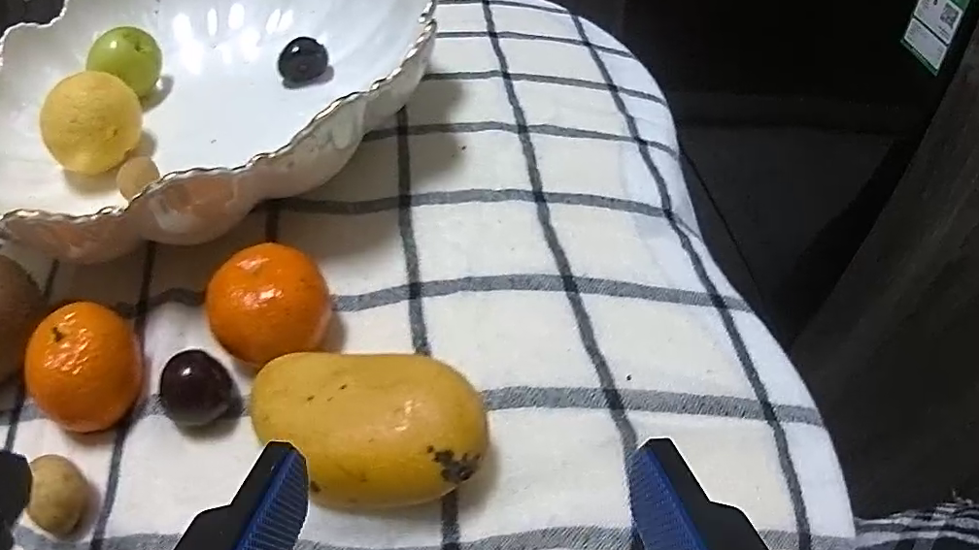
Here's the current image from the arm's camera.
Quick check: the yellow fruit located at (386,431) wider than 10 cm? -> no
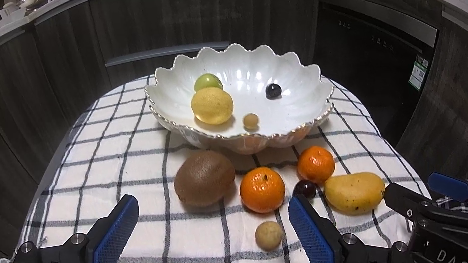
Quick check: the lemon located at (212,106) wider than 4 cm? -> yes
